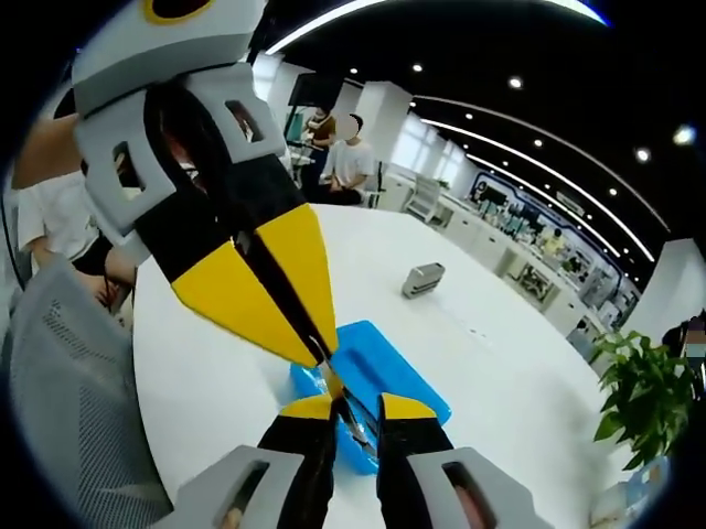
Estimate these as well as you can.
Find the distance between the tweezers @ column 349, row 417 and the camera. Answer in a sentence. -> Along the camera's viewing axis, the tweezers @ column 349, row 417 is 9.3 cm out.
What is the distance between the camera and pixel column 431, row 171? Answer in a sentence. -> Pixel column 431, row 171 is at a depth of 501.0 cm.
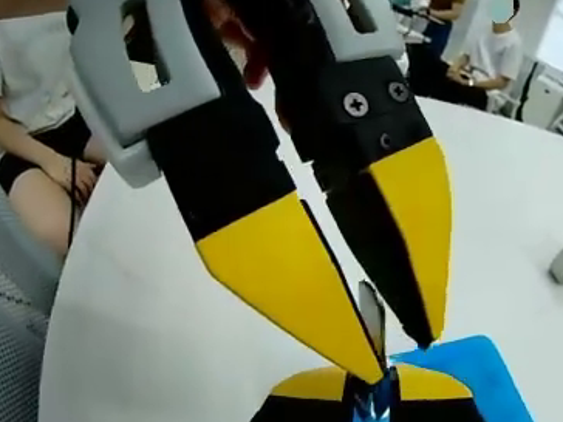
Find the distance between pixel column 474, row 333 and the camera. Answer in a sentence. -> Along the camera's viewing axis, pixel column 474, row 333 is 22.8 cm out.
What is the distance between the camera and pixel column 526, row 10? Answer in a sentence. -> Pixel column 526, row 10 is at a depth of 226.4 cm.
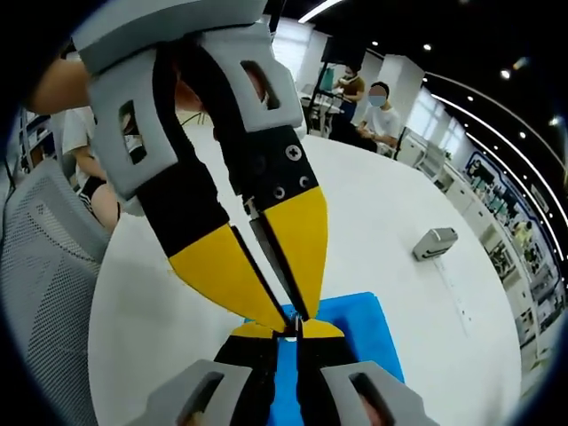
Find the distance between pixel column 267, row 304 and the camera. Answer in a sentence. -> Along the camera's viewing axis, pixel column 267, row 304 is 6.1 cm out.
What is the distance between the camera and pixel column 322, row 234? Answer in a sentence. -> Pixel column 322, row 234 is at a depth of 6.1 cm.
